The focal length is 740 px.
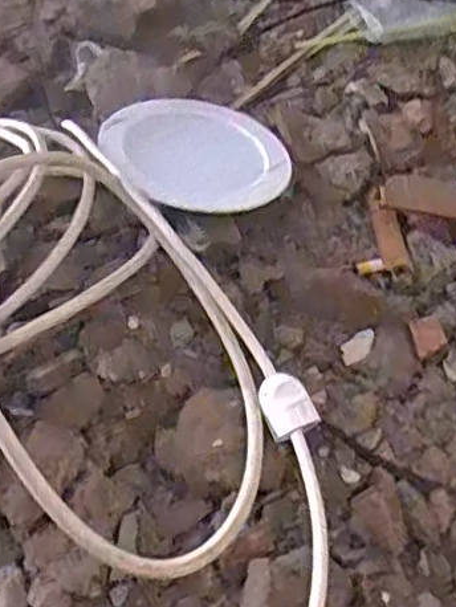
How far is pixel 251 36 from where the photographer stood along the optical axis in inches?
33.85

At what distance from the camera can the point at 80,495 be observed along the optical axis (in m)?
0.492

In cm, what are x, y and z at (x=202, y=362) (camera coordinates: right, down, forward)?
(-2.1, 4.6, 58.9)

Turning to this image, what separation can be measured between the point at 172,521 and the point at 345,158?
1.248 feet

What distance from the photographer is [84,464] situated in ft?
1.682

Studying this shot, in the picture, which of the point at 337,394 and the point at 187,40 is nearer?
the point at 337,394

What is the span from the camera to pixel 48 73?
81.7cm

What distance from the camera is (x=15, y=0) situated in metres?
0.978

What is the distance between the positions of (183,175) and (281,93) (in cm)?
19.8

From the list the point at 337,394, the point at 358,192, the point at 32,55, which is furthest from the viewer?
the point at 32,55

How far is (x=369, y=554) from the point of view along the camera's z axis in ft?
1.679

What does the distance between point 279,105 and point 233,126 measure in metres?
0.084

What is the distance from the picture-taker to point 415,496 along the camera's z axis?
0.527 m

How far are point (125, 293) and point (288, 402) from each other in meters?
0.171

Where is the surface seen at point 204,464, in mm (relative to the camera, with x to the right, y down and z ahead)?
(-16, 111, 523)

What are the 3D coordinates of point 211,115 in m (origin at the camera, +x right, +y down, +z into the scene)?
(-0.016, -0.186, 0.722)

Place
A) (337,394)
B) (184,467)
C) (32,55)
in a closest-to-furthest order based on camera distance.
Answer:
1. (184,467)
2. (337,394)
3. (32,55)

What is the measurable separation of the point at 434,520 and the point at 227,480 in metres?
0.141

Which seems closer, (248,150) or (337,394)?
(337,394)

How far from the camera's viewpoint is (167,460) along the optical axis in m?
0.530

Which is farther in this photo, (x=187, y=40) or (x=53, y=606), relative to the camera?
(x=187, y=40)

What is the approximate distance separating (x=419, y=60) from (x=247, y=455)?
1.671 feet

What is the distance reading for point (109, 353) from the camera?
589 millimetres
